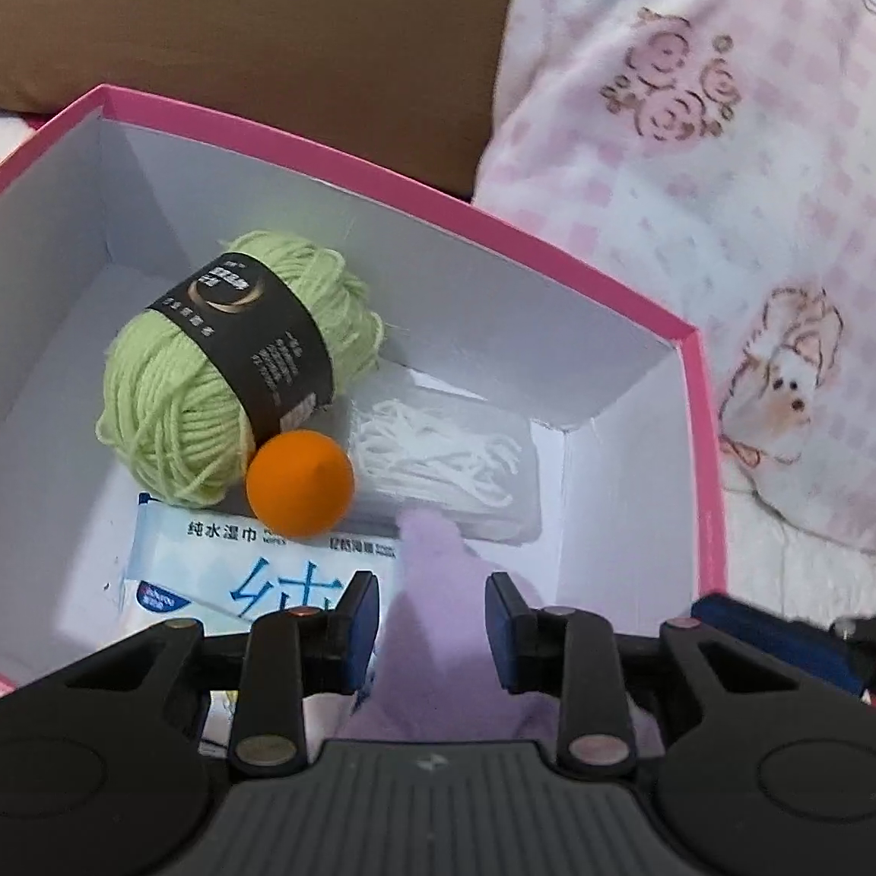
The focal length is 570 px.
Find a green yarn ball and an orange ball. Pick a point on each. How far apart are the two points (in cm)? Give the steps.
Green yarn ball: at (240, 380), depth ~ 18.6 cm
Orange ball: at (300, 483), depth ~ 19.3 cm
Offset across the image ~ 4.0 cm
Depth offset = 19.3 - 18.6 = 0.7 cm
Distance = sqrt(offset across the image**2 + depth offset**2) = sqrt(4.0**2 + 0.7**2) = 4.1 cm
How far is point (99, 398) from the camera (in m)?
0.227
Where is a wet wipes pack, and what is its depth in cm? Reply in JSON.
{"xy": [263, 578], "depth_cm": 20.5}
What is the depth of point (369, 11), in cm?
24.1
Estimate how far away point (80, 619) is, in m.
0.186
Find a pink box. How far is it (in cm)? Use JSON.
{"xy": [574, 277], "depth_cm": 22.4}
